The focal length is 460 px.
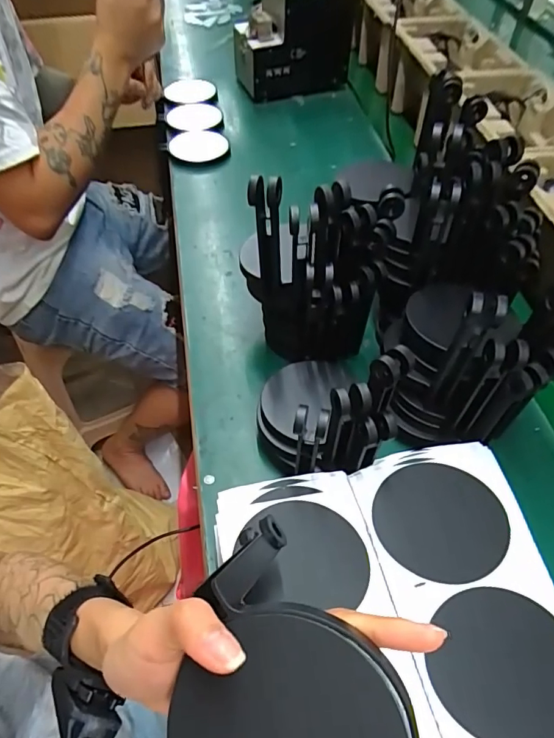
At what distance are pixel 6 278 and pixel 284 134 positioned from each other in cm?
52.6

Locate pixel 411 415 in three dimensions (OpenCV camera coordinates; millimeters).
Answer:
(122, 49, 436)

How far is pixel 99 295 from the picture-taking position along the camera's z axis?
2.765 ft

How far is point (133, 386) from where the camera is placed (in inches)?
54.37

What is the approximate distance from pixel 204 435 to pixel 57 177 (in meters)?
0.46

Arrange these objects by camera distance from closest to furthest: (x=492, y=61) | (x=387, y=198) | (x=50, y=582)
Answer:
(x=50, y=582)
(x=387, y=198)
(x=492, y=61)

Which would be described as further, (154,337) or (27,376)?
(154,337)

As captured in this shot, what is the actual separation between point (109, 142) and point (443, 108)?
2.671 ft

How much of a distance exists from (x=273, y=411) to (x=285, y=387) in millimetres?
26

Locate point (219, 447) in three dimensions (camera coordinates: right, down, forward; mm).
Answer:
(-57, 81, 439)

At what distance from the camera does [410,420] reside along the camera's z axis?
439 mm

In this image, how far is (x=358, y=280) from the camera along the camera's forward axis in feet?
1.44

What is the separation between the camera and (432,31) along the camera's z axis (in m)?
0.92

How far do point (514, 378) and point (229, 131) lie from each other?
69.6cm

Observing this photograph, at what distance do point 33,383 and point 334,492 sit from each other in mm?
519

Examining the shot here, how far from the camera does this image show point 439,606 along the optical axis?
29.2 centimetres

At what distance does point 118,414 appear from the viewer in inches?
45.73

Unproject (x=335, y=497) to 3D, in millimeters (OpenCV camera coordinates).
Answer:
(44, 104, 350)

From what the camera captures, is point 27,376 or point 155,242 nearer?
point 27,376

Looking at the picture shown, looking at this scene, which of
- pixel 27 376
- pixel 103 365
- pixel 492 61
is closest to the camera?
pixel 27 376

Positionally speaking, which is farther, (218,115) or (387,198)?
(218,115)

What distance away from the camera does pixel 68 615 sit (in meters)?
0.25

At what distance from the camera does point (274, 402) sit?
43.6cm
